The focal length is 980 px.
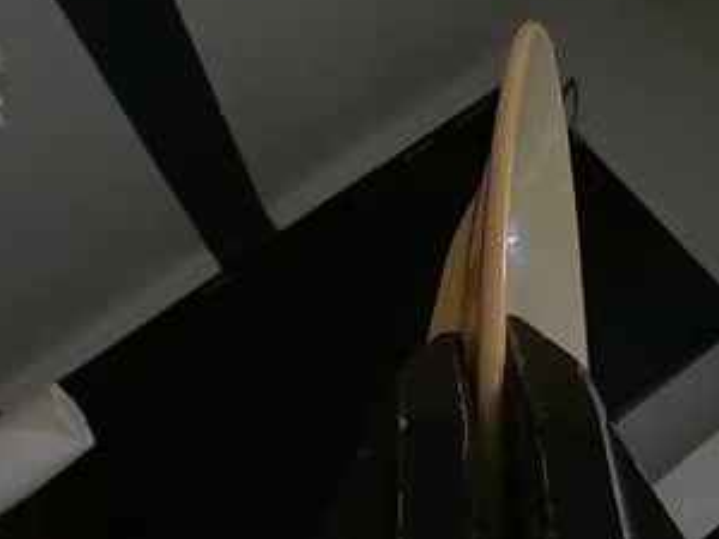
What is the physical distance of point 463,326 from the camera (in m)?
0.111

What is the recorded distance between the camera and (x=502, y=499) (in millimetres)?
89

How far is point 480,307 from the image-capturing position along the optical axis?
0.348 feet

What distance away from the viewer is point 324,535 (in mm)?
81

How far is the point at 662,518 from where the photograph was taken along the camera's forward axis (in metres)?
0.080

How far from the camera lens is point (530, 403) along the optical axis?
3.47 inches

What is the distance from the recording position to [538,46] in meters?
0.169

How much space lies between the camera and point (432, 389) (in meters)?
0.093
